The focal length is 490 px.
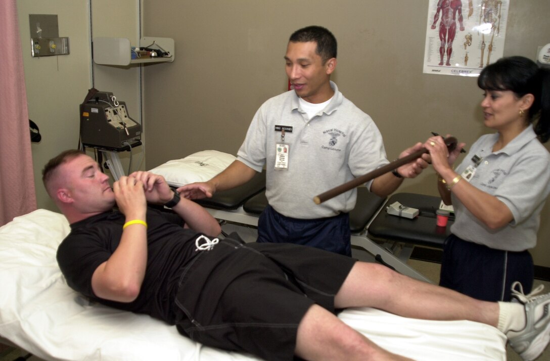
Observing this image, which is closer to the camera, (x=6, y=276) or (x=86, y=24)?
(x=6, y=276)

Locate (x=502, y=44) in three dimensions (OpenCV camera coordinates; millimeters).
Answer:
(1434, -855, 3070)

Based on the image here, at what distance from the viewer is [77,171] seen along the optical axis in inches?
69.8

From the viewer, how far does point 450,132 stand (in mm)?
3271

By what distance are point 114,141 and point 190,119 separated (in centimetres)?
106

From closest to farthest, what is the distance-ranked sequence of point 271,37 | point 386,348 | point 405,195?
point 386,348 → point 405,195 → point 271,37

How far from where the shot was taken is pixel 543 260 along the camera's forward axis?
10.8 feet

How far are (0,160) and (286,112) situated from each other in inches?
59.2

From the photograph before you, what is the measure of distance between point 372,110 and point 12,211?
232 cm

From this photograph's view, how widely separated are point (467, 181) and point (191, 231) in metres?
1.02

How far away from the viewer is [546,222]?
321cm

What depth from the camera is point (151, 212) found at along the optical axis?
6.25 feet

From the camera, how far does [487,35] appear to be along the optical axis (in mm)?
3086

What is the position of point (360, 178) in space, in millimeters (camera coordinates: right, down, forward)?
(267, -7, 1521)

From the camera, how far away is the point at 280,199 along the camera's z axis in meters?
2.12

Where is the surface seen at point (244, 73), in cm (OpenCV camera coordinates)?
(-22, -80, 363)

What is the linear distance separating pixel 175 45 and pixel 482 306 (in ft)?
9.68

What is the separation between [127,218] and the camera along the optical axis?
5.18 feet

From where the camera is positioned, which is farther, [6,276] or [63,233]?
[63,233]

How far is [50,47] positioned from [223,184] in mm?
1574

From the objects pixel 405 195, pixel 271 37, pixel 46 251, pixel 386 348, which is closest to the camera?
pixel 386 348

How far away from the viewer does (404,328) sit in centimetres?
157

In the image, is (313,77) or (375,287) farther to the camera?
(313,77)
